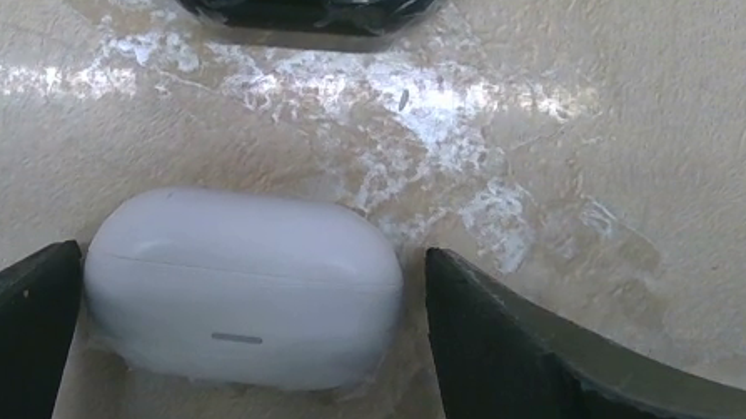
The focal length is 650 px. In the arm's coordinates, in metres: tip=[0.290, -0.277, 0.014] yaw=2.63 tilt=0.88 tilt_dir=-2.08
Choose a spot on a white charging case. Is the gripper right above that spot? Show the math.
White charging case: pixel (226, 286)
Where the gripper would land: (250, 264)
Gap right in the picture ≈ -0.004 m
Gap up in the picture ≈ -0.002 m
Picture right, in the arm's axes = (cos(yaw), sin(yaw)) = (cos(2.63), sin(2.63)) = (-0.872, 0.490)
Picture up, in the arm's axes = (-sin(yaw), cos(yaw)) = (-0.490, -0.872)
Move = gap right × picture right + gap up × picture up = -0.004 × (-0.872, 0.490) + (-0.002) × (-0.490, -0.872) = (0.004, 0.000) m
New position = tip + move = (0.290, -0.277) + (0.004, 0.000) = (0.294, -0.277) m
Distance to move = √(0.004² + 0.000²) = 0.004 m
Lined up (within 0.02 m)? 0.004 < 0.02, so yes
